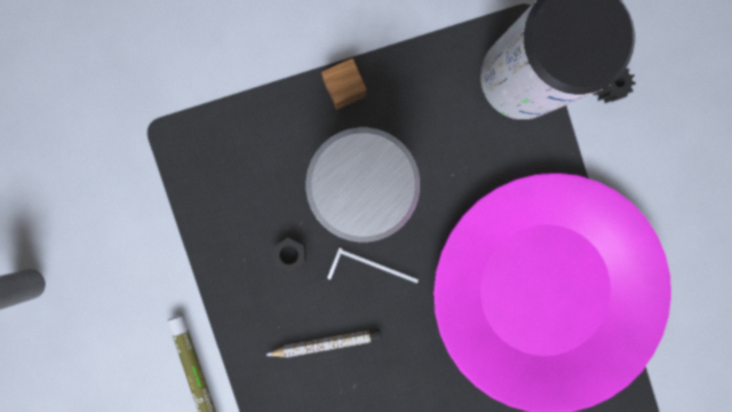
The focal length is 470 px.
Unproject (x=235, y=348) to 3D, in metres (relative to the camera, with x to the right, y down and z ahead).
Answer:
(-0.114, 0.124, 0.412)

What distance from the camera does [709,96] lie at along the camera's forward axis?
0.421 m

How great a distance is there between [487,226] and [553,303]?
3.64 inches

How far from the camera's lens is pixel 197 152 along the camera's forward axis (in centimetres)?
40.7

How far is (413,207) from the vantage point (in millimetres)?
306

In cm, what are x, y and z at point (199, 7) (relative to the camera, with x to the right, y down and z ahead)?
(-14.2, -17.0, 40.5)

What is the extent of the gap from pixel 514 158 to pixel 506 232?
2.59 inches

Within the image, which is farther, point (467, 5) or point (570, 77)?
point (467, 5)

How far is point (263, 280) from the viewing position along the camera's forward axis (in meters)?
0.411

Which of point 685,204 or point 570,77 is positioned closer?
point 570,77

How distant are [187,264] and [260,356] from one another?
0.102 m

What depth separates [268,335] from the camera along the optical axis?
0.413 meters

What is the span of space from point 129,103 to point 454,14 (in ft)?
0.952

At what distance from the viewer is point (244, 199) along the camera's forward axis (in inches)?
16.11

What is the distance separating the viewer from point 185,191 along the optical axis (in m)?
0.407

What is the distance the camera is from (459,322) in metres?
0.404

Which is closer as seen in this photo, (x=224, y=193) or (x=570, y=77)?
(x=570, y=77)
